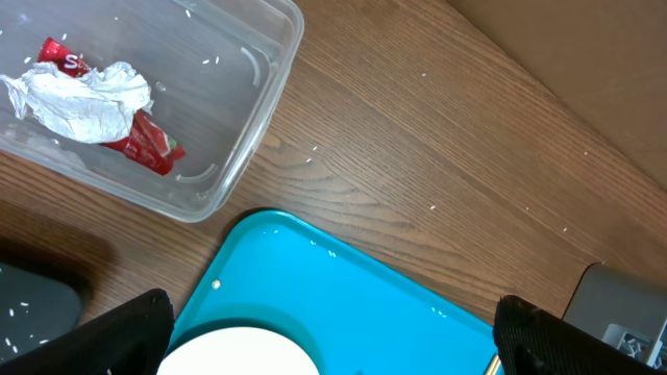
Input: Could you work out how far sideways the hand needs to shift to line up with the red wrapper at (149, 146)? Answer in a sentence.
Output: Laterally, the red wrapper at (149, 146) lies away from the gripper tips by 164 mm to the left.
Input: I want to know how far the red wrapper at (149, 146) is from the camera. Answer in a sentence.
Output: The camera sees the red wrapper at (149, 146) at a depth of 297 mm.
